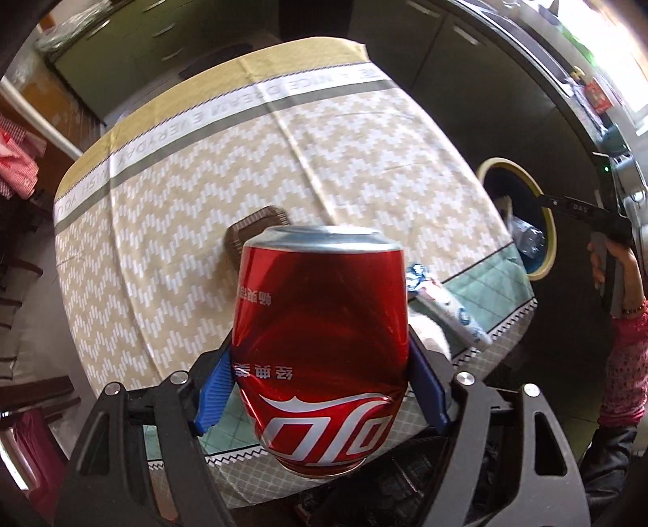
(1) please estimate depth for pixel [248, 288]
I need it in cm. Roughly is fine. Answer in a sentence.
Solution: Pixel [248, 288] appears at a camera distance of 8 centimetres.
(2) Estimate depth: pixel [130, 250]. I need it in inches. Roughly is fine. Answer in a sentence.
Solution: The depth of pixel [130, 250] is 9 inches.
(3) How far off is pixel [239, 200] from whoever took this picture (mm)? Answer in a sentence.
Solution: The depth of pixel [239, 200] is 248 millimetres.
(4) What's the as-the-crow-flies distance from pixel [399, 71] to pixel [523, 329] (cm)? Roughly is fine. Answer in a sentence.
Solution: A straight line from pixel [399, 71] to pixel [523, 329] would be 95 centimetres long.
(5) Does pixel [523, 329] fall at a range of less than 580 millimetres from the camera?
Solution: yes
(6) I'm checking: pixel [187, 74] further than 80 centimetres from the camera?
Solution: yes
